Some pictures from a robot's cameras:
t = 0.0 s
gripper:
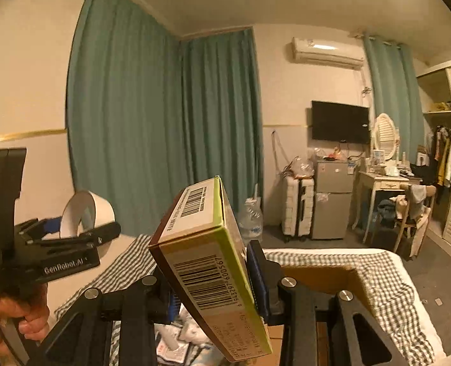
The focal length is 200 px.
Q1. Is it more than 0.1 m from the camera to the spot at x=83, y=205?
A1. Yes

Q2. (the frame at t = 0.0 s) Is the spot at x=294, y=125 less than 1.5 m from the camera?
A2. No

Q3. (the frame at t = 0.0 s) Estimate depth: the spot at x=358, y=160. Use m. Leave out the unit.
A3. 1.79

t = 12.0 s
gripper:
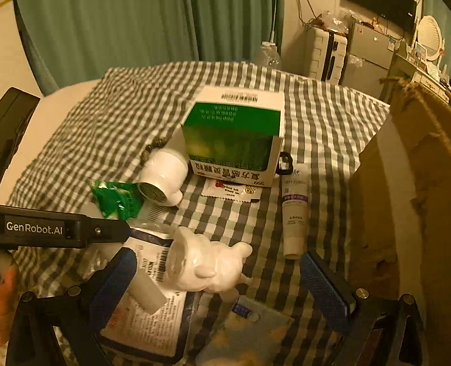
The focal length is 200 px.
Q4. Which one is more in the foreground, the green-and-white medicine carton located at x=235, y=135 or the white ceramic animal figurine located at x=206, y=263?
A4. white ceramic animal figurine

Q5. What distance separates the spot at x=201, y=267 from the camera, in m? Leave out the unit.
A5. 0.13

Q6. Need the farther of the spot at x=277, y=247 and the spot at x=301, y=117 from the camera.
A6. spot at x=301, y=117

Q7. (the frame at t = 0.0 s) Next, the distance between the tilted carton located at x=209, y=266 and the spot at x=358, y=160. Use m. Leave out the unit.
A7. 2.28

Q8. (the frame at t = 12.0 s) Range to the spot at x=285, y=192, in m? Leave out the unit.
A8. 0.20

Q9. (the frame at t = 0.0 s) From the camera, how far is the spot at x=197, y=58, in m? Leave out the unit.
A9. 2.05

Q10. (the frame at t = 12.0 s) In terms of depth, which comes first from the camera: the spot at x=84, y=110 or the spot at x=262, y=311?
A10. spot at x=262, y=311

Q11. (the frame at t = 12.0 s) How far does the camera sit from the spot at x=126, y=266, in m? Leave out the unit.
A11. 0.09

